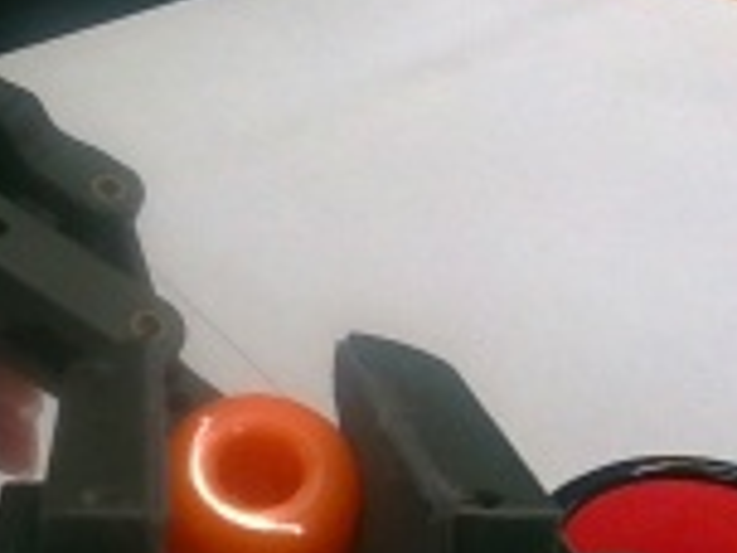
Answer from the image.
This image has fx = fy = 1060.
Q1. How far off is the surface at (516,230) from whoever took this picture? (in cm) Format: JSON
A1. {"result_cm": 34.7}

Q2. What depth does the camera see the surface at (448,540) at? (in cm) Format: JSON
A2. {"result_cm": 7.1}

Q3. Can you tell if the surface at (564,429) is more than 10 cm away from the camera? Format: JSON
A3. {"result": true}

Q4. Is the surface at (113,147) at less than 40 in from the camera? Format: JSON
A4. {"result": true}

